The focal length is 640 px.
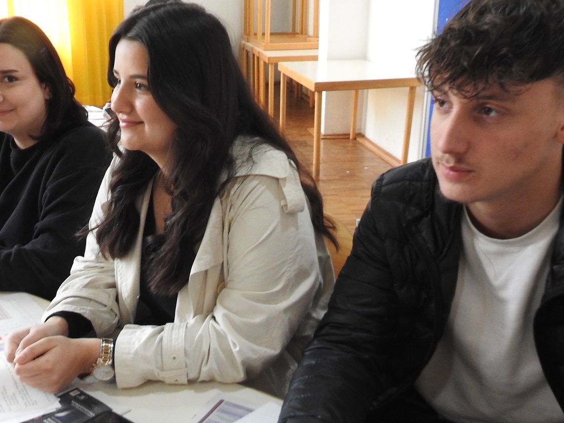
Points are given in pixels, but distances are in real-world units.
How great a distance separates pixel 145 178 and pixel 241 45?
6.22 m

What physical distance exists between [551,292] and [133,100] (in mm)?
711

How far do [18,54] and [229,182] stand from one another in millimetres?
787

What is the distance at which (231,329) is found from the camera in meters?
0.99

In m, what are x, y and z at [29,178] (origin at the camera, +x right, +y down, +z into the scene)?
(-0.64, -0.09, 1.56)

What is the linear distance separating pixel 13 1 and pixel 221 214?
5783mm

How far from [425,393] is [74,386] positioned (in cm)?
56

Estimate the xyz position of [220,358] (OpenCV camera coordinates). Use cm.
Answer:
(-9, 22, 95)

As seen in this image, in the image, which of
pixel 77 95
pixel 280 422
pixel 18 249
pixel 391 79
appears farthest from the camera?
pixel 77 95

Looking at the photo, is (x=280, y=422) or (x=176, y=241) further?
(x=176, y=241)

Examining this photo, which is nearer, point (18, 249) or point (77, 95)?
point (18, 249)

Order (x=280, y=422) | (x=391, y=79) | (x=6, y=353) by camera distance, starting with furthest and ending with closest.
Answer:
(x=391, y=79)
(x=6, y=353)
(x=280, y=422)

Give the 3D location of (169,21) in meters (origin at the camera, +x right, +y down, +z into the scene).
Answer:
(-0.19, -0.32, 1.08)

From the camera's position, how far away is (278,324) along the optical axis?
102 centimetres

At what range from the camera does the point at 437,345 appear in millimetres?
989

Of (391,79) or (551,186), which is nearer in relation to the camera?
(551,186)

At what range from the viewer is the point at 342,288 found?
3.30 ft

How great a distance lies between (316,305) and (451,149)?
45 cm

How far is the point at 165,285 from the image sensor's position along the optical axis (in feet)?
3.59

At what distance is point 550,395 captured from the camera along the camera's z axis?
37.3 inches

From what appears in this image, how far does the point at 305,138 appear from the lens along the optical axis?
550 centimetres

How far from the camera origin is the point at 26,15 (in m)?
6.11

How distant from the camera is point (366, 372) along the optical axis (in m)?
0.93
